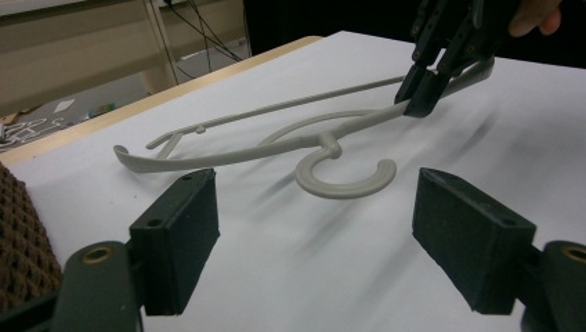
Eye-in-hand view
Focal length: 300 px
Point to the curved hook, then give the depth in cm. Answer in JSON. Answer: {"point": [346, 191], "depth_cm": 19.4}
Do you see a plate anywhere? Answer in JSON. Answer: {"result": false}
